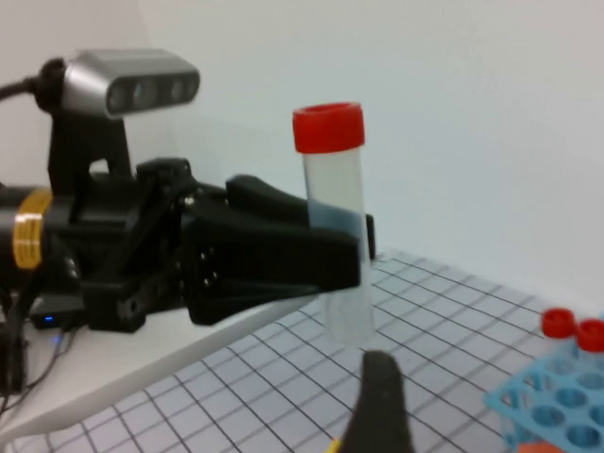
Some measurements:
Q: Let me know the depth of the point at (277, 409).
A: 0.600 metres
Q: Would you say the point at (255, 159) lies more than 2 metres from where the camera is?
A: no
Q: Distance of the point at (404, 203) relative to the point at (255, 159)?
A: 0.413 metres
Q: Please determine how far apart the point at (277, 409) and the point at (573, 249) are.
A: 0.363 metres
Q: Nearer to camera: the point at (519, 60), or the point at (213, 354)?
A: the point at (519, 60)
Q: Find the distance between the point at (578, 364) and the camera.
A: 0.471 metres
